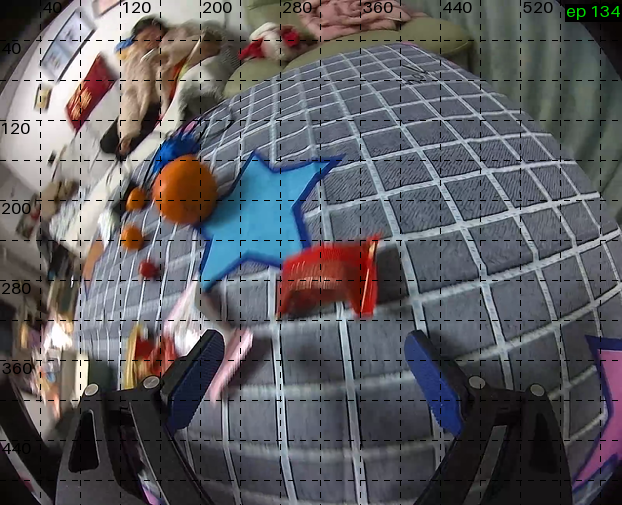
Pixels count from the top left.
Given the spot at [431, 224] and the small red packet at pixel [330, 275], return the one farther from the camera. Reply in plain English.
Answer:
Depth comparison of the spot at [431, 224] and the small red packet at pixel [330, 275]: the farther is the spot at [431, 224].
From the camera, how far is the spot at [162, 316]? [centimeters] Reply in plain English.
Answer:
The spot at [162, 316] has a depth from the camera of 18.5 centimetres.
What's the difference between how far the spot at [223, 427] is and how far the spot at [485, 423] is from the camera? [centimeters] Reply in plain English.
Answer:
Relative to the spot at [485, 423], the spot at [223, 427] is further back by 8.0 centimetres.
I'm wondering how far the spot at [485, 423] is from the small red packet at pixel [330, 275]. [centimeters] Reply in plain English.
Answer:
The distance of the small red packet at pixel [330, 275] from the spot at [485, 423] is about 8.9 centimetres.
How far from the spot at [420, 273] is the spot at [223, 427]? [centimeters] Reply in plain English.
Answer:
Straight-line distance, the spot at [223, 427] to the spot at [420, 273]: 15.6 centimetres.
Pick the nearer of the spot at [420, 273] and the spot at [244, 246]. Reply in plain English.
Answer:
Between the spot at [420, 273] and the spot at [244, 246], the lens is nearest to the spot at [420, 273].
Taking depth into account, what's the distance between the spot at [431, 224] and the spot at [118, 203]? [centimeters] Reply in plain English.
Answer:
A straight line from the spot at [431, 224] to the spot at [118, 203] would be 45.7 centimetres long.
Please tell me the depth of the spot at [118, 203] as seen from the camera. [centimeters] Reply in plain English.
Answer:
From the viewpoint of this photo, the spot at [118, 203] is 30.7 centimetres away.
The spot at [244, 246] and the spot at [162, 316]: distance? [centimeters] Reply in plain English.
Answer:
The real-world distance between the spot at [244, 246] and the spot at [162, 316] is approximately 10.5 centimetres.
